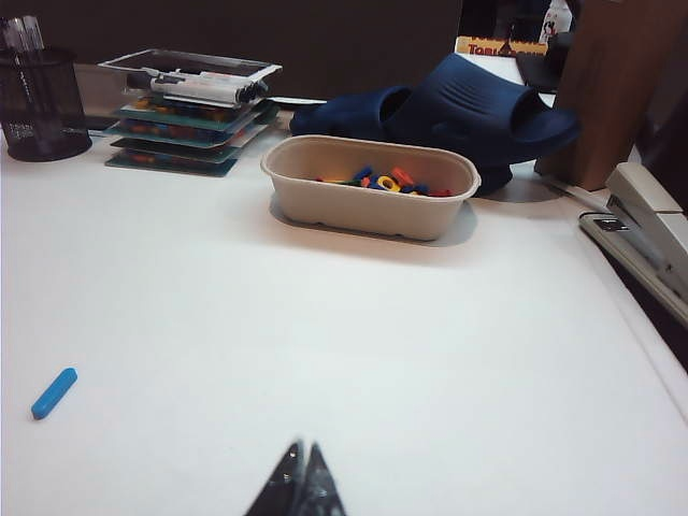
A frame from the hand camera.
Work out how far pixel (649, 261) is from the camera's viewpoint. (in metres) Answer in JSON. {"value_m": 0.388}
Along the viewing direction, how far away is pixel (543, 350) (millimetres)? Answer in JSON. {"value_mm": 317}
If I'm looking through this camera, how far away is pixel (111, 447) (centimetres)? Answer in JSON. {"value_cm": 24.1}
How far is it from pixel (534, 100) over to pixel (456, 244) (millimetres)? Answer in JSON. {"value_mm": 195}
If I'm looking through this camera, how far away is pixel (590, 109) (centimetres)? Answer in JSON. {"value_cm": 49.3}
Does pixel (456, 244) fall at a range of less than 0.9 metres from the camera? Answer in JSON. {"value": true}
